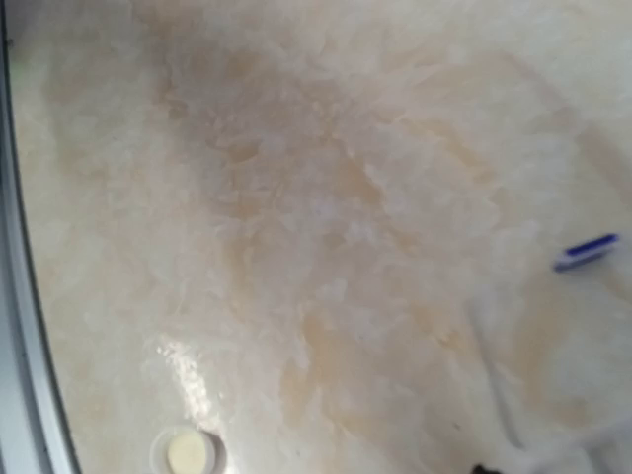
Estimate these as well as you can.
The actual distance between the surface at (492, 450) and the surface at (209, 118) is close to 23.0 centimetres.
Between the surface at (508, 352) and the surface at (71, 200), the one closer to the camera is the surface at (508, 352).
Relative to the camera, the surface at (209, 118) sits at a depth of 29.2 centimetres.
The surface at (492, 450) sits 18.0 centimetres from the camera.
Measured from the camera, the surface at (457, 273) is 21.5 centimetres away.
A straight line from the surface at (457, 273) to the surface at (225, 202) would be 12.3 centimetres long.
